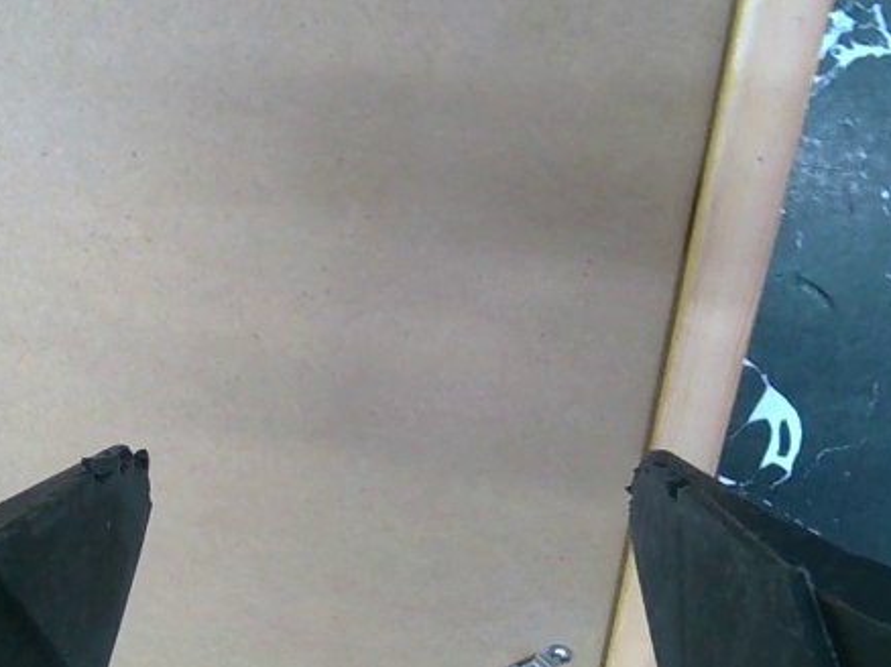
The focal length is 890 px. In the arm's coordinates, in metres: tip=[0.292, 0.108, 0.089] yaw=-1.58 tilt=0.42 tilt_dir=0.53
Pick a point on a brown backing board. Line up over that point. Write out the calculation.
Brown backing board: at (184, 163)
Where the gripper would land: (463, 286)
Offset right in the image ≈ -0.068 m
Offset up in the image ≈ 0.026 m
Image right, in the arm's axes = (cos(yaw), sin(yaw)) = (cos(-1.58), sin(-1.58)) = (-0.009, -1.000)
Image up, in the arm's axes = (-sin(yaw), cos(yaw)) = (1.000, -0.009)
Move = offset right × image right + offset up × image up = -0.068 × (-0.009, -1.000) + 0.026 × (1.000, -0.009) = (0.027, 0.068) m
Target = tip + move = (0.292, 0.108) + (0.027, 0.068) = (0.319, 0.176) m
Distance to move = √(0.027² + 0.068²) = 0.073 m
Lined up before the move (within 0.02 m)? 0.073 ≥ 0.02, so no
